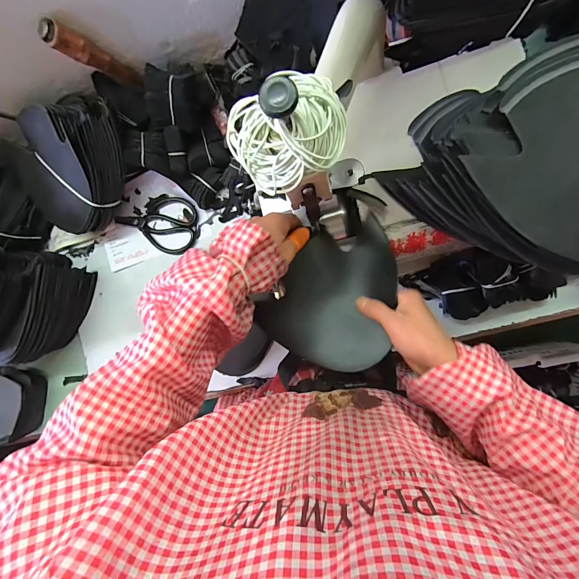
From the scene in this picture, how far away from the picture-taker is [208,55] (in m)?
0.529

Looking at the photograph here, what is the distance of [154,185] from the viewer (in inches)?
23.18

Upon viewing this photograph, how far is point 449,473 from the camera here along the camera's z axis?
10.30 inches

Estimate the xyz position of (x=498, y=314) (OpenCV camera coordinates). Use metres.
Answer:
(0.319, 0.038, 0.492)

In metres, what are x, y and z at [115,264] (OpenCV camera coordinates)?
(-0.326, -0.047, 0.604)

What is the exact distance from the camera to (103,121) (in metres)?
0.485

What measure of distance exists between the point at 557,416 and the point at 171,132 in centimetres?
61.8

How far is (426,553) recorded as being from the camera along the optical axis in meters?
0.181

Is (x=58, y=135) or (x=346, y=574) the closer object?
(x=346, y=574)

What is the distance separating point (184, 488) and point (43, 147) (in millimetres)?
555

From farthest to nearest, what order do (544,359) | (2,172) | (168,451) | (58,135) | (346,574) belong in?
1. (544,359)
2. (2,172)
3. (58,135)
4. (168,451)
5. (346,574)

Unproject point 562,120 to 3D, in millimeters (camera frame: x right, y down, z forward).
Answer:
(234, -145, 276)

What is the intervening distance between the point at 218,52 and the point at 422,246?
1.498 feet

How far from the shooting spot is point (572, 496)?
10.65 inches

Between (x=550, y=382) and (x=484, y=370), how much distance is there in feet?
3.498

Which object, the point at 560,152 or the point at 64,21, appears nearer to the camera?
the point at 560,152

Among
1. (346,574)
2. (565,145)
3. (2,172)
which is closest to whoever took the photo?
(346,574)

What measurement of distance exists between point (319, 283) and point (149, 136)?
0.382 meters

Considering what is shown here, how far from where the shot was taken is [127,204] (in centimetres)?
59.9

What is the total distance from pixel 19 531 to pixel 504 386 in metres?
0.381

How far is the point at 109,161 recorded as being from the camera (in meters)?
0.509

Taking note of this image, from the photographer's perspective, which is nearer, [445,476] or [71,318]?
[445,476]

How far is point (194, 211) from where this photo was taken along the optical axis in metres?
0.577
